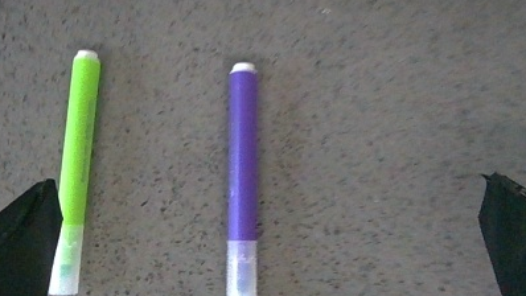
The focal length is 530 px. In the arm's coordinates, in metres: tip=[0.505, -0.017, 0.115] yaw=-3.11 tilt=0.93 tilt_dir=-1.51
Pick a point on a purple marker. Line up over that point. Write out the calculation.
Purple marker: at (243, 185)
Spot straight below the gripper: (235, 269)
Gap right in the picture ~ 0.004 m
Gap up in the picture ~ 0.043 m
Picture right, in the arm's axes = (cos(yaw), sin(yaw)) = (cos(-3.11), sin(-3.11)) = (-1.000, -0.032)
Picture up, in the arm's axes = (-sin(yaw), cos(yaw)) = (0.032, -1.000)
Move = gap right * picture right + gap up * picture up = 0.004 * (-1.000, -0.032) + 0.043 * (0.032, -1.000) = (-0.003, -0.043) m
Goal = tip + move = (0.505, -0.017) + (-0.003, -0.043) = (0.502, -0.060) m
Distance to move = sqrt((-0.003)**2 + (-0.043)**2) = 0.043 m
Already lined up (within 0.02 m)? 0.043 >= 0.02, so no
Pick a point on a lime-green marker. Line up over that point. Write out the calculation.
Lime-green marker: at (75, 165)
Spot straight below the gripper: (235, 269)
Gap right in the picture ~ -0.086 m
Gap up in the picture ~ 0.051 m
Picture right, in the arm's axes = (cos(yaw), sin(yaw)) = (cos(-3.11), sin(-3.11)) = (-1.000, -0.032)
Picture up, in the arm's axes = (-sin(yaw), cos(yaw)) = (0.032, -1.000)
Move = gap right * picture right + gap up * picture up = -0.086 * (-1.000, -0.032) + 0.051 * (0.032, -1.000) = (0.088, -0.048) m
Goal = tip + move = (0.505, -0.017) + (0.088, -0.048) = (0.593, -0.065) m
Distance to move = sqrt(0.088**2 + (-0.048)**2) = 0.100 m
Already lined up (within 0.02 m)? 0.100 >= 0.02, so no
